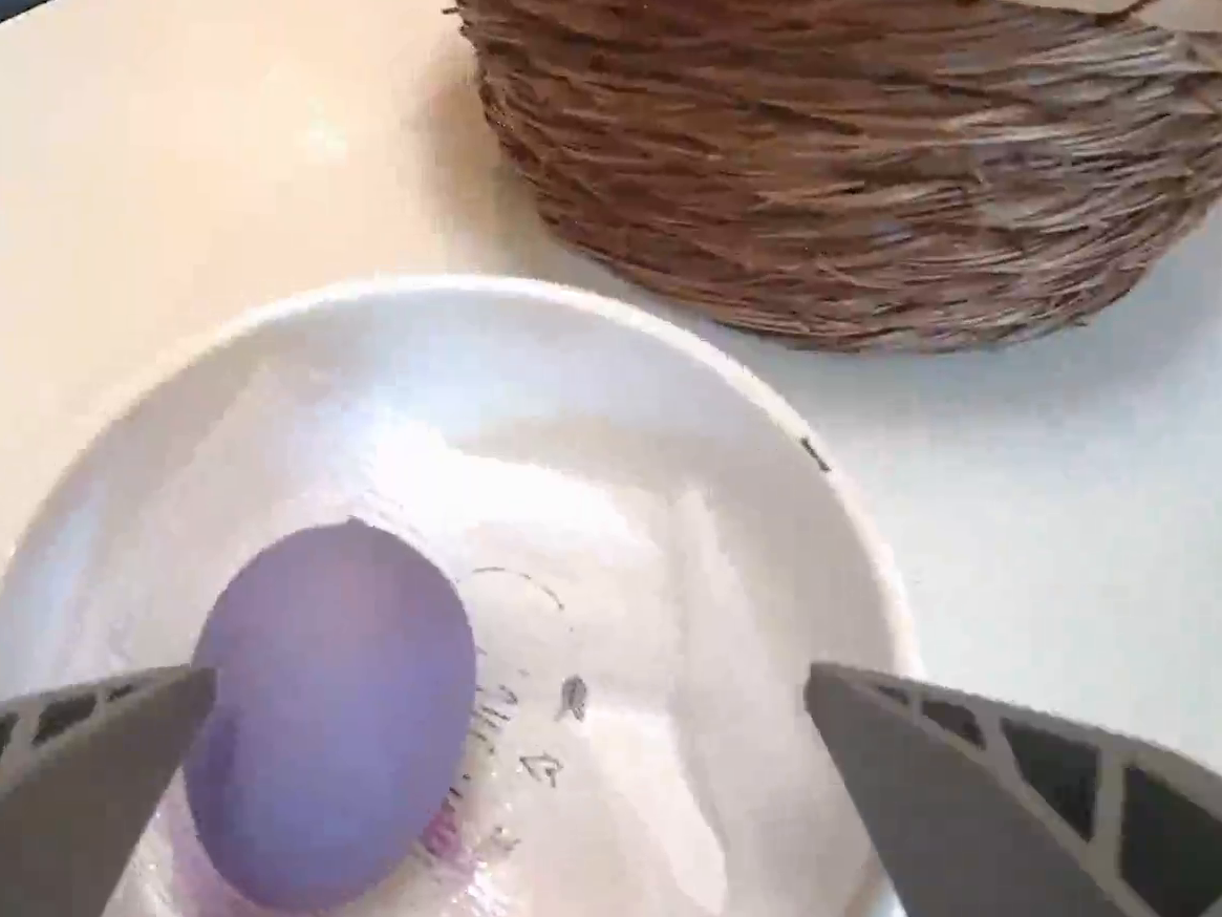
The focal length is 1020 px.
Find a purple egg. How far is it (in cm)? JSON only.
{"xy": [336, 640], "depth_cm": 13.5}
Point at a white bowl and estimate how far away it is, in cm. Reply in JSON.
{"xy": [652, 893], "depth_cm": 15.5}
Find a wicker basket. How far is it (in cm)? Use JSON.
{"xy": [858, 62], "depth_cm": 17.1}
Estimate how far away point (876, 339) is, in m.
0.231
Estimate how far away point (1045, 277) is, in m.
0.210
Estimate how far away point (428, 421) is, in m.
0.196
